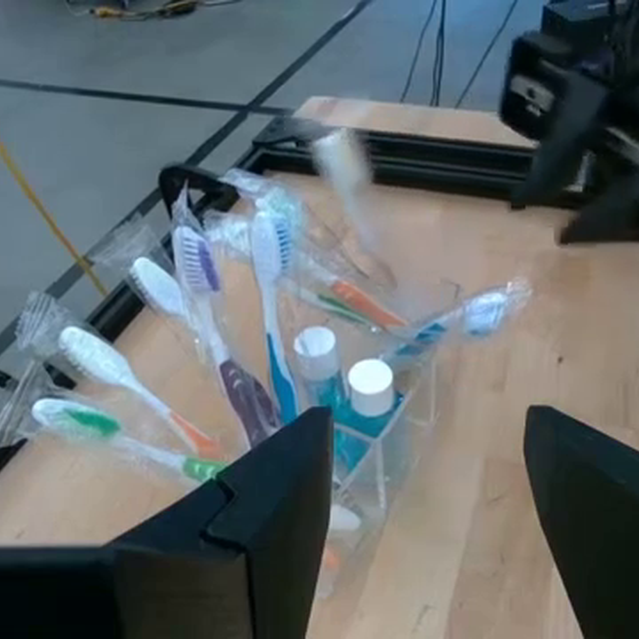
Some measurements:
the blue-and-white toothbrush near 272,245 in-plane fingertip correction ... left by 5 centimetres; up by 0 centimetres
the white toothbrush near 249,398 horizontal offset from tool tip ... left by 7 centimetres
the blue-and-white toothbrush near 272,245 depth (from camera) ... 24 centimetres
